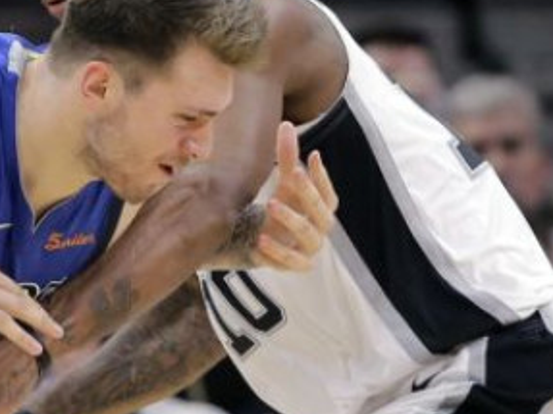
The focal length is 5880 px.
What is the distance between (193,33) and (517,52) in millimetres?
13618

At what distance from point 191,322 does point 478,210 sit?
38.4 inches

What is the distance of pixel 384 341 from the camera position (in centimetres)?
1266

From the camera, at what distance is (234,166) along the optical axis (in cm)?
1171

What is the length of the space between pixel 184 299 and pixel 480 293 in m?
1.07

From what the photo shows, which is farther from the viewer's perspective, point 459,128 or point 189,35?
point 459,128

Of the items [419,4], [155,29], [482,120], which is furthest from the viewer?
[419,4]

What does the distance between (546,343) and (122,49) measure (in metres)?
1.59

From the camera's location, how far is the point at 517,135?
19.8 meters

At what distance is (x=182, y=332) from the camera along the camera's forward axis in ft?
43.8

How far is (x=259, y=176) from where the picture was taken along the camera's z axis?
38.6ft

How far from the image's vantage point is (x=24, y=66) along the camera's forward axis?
11810 millimetres

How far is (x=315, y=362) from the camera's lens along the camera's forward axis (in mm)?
12892

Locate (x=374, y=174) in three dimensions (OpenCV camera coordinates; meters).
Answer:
(0.21, -0.07, 12.53)

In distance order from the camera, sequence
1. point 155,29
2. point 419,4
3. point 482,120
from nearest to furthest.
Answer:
point 155,29 < point 482,120 < point 419,4

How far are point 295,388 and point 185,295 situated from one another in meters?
0.50

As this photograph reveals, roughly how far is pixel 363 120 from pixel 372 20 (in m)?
11.3

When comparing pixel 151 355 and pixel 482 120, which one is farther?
pixel 482 120

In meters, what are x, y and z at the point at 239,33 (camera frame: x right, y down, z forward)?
(-0.07, -0.34, 11.45)

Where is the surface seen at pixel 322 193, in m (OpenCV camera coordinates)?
(0.09, -0.03, 11.63)

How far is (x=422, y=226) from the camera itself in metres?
12.5

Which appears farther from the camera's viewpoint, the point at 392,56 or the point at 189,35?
the point at 392,56

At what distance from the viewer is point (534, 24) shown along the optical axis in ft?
82.9
